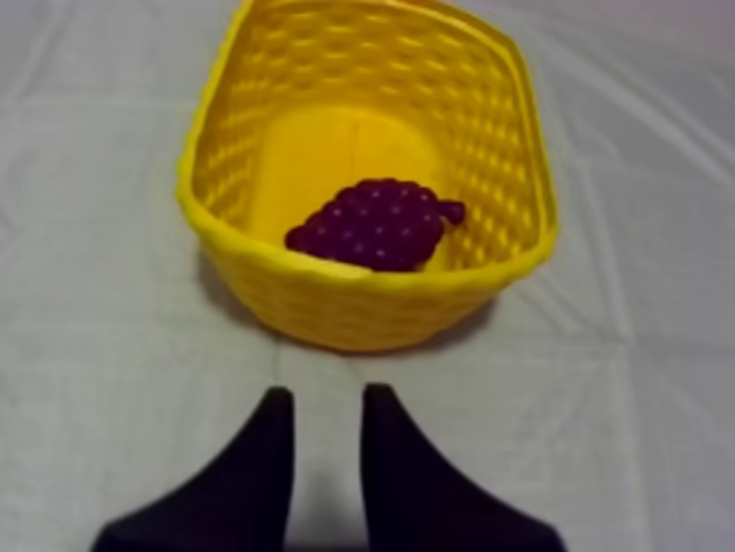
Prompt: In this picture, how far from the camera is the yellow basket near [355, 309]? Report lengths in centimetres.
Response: 25.3 centimetres.

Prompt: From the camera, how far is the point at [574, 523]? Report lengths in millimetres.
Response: 293 millimetres.

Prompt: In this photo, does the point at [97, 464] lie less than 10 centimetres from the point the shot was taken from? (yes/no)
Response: No.

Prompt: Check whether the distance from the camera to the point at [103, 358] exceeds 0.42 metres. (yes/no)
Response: No.

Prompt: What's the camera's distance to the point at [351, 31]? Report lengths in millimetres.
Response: 360 millimetres.

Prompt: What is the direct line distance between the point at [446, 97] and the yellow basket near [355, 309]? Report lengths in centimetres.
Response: 20.4 centimetres.

